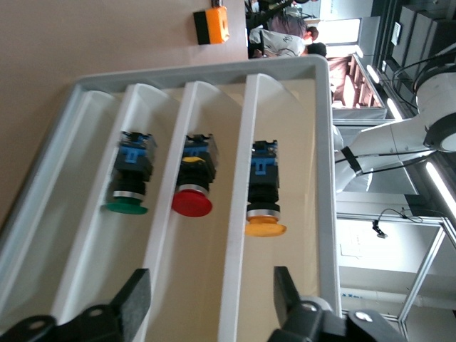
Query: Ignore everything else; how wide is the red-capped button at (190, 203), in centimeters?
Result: 3.4cm
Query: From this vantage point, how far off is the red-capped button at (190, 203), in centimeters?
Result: 24.0cm
